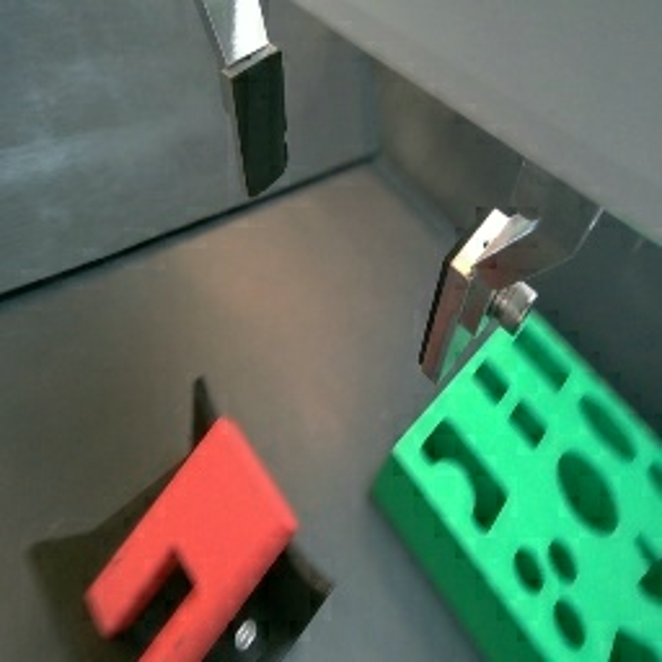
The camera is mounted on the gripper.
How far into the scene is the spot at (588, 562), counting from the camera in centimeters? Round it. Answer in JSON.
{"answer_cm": 28}
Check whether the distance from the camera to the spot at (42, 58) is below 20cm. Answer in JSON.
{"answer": false}
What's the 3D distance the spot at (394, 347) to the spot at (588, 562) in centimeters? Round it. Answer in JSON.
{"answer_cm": 21}
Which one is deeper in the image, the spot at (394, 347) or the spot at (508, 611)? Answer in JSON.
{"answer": "spot at (394, 347)"}
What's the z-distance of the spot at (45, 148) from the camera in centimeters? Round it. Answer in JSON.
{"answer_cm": 33}
